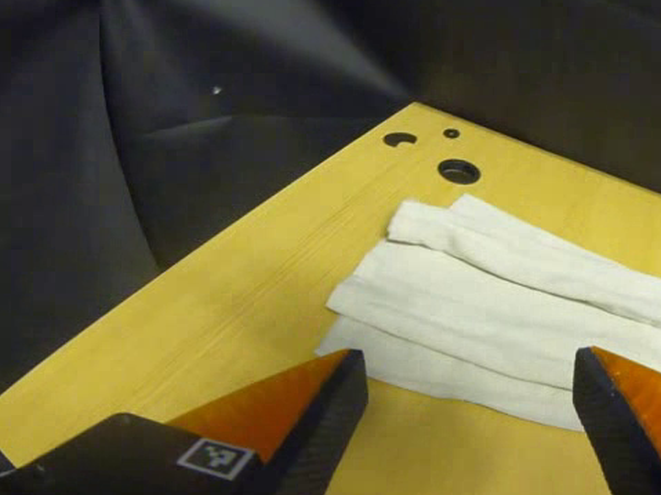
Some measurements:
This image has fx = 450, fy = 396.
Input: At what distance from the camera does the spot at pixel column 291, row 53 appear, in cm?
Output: 59.2 cm.
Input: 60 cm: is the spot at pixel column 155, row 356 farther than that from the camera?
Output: No.
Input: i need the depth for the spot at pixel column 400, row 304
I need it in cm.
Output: 38.3 cm.
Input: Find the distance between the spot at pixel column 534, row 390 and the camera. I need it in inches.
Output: 12.2 in.
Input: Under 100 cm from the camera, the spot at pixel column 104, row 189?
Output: Yes.
